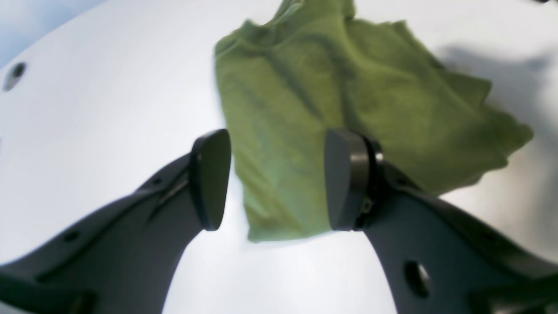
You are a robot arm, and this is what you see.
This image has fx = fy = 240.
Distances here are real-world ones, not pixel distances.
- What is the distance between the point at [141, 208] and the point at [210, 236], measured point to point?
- about 16.8 centimetres
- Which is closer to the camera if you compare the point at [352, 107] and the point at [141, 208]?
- the point at [141, 208]
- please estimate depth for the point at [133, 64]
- about 36.1 centimetres
